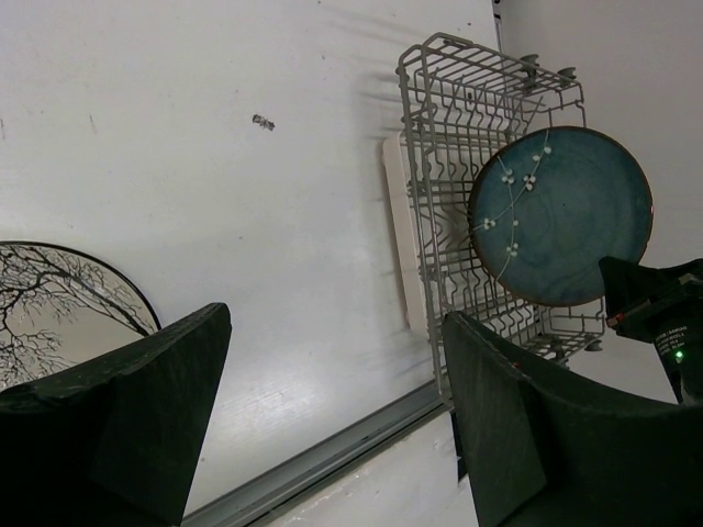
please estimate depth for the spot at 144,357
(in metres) about 0.095 m
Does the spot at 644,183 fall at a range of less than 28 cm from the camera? nope
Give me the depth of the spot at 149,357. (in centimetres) about 9.5 cm
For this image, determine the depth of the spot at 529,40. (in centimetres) about 87.5 cm
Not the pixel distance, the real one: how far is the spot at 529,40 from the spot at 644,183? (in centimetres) about 53.8 cm
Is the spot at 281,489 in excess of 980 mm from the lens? nope
